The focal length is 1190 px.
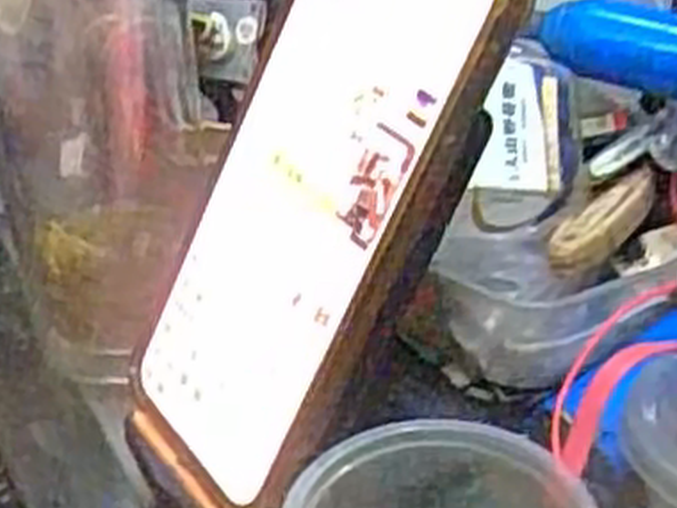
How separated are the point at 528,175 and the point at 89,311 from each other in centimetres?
14.9

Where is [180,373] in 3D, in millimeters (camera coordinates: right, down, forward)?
(-46, 35, 351)

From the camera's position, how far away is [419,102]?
0.293 meters

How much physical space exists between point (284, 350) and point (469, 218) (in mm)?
77

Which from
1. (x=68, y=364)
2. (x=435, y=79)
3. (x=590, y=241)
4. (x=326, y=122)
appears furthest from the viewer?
(x=68, y=364)

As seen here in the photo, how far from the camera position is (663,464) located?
0.302 m

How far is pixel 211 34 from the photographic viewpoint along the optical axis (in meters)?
0.452

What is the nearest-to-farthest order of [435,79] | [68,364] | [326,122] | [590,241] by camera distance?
[435,79] → [326,122] → [590,241] → [68,364]

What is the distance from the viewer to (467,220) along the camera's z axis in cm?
36.0

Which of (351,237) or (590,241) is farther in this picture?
(590,241)

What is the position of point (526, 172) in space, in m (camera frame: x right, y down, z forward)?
(0.057, -0.025, 0.364)

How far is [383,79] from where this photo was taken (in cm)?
30.4

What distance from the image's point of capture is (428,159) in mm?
291

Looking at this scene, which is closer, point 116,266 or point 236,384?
point 236,384

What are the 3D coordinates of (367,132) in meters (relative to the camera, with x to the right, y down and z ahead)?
(0.008, -0.030, 0.306)

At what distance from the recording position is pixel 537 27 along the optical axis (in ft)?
1.276

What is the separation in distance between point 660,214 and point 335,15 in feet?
0.430

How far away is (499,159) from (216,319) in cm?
9.6

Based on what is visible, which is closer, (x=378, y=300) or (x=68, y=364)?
(x=378, y=300)

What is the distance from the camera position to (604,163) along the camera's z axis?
0.377 meters

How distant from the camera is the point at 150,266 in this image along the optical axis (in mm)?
389

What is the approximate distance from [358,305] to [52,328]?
149 millimetres

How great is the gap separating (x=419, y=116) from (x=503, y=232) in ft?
0.269
